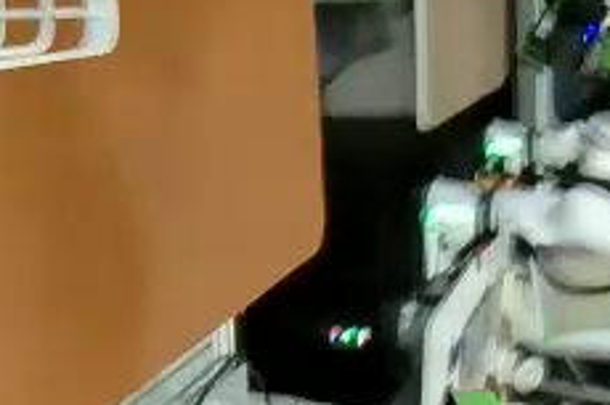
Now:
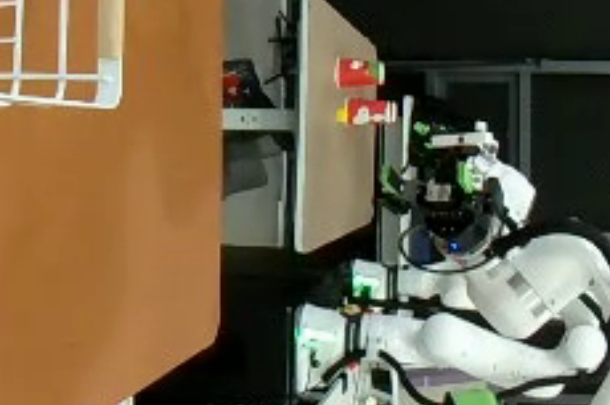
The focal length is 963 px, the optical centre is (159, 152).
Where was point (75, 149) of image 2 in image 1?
[118, 68]
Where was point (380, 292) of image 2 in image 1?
[515, 162]
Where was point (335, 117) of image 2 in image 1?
out of view
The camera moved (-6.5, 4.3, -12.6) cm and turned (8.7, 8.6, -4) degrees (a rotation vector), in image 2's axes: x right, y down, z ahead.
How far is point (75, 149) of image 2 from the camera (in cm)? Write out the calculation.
In image 1: (118, 68)
Lens distortion: small
Without the rotation = (118, 68) rotated by (-8.7, -8.6, 4) degrees = (-28, 207)
Parallax in x = -28 - 75 = -103 px
Pixels from centre = -28 - 159 = -187 px
Depth = (focal length · move right - pixels from centre · move ahead) / parallax = (963 · (-6.5) - (-187) · (-12.6)) / (-103) = (-6259.5 - 2356.2) / (-103) = -8615.7 / (-103) = 83.6 cm
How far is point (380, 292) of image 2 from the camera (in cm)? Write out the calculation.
In image 1: (515, 162)
Lens distortion: too large to triangulate
Depth by eye ≈ 285.7 cm
